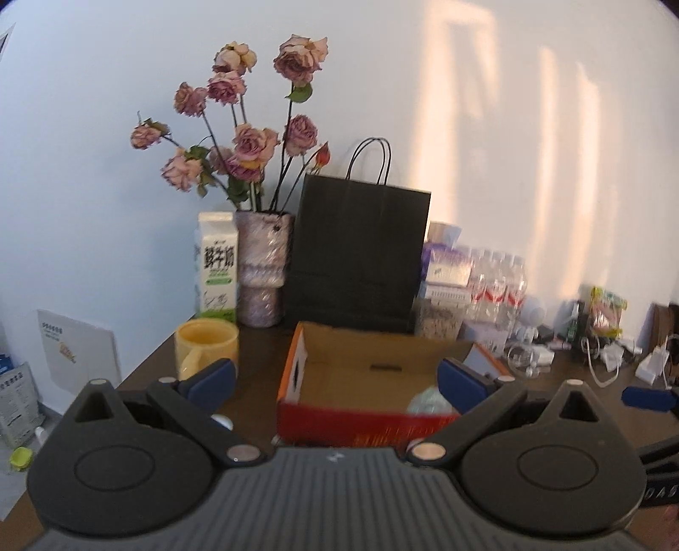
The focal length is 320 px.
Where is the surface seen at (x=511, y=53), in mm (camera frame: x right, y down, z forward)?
(475, -626, 594)

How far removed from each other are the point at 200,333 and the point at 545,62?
3.592 feet

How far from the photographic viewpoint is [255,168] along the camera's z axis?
502 mm

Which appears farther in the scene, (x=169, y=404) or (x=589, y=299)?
(x=589, y=299)

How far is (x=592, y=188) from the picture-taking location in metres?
0.681

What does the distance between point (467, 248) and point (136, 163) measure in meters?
0.890

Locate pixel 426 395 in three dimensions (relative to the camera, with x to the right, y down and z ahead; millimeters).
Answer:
(114, 145, 378)

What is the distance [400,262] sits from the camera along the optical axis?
62.1cm

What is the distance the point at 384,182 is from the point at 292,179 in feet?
0.683

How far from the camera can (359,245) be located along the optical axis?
62.0 centimetres

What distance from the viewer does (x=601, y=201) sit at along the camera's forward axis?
0.688 m

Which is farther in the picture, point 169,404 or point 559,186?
point 559,186

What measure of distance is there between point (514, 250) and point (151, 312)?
39.27 inches

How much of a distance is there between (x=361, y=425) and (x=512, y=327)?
600 millimetres

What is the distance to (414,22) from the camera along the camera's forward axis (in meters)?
0.584

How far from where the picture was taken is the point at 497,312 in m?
0.721

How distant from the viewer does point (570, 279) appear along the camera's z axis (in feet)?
2.459

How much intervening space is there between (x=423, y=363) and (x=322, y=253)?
29.0 cm

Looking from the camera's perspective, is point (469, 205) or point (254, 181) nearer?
point (254, 181)

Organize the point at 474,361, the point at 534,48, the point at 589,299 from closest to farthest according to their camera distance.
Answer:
1. the point at 474,361
2. the point at 534,48
3. the point at 589,299

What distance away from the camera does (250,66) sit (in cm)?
45.4

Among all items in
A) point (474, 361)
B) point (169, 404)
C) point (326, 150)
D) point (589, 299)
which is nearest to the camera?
point (169, 404)

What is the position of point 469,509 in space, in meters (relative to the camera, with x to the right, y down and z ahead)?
(0.023, 0.039, 0.041)
